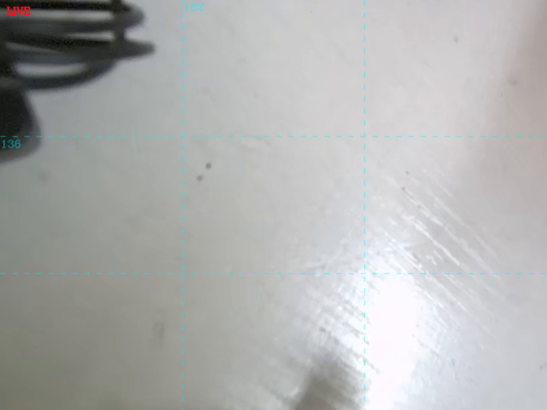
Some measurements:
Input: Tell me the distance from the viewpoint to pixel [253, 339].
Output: 99 mm
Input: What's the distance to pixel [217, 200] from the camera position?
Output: 96 mm
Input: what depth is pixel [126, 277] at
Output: 91 mm
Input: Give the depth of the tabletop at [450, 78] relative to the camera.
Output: 116 mm
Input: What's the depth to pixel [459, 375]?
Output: 119 mm
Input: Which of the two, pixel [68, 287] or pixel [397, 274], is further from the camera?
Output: pixel [397, 274]
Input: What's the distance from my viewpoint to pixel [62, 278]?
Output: 88 mm
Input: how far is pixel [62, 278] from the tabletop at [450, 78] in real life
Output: 93 mm
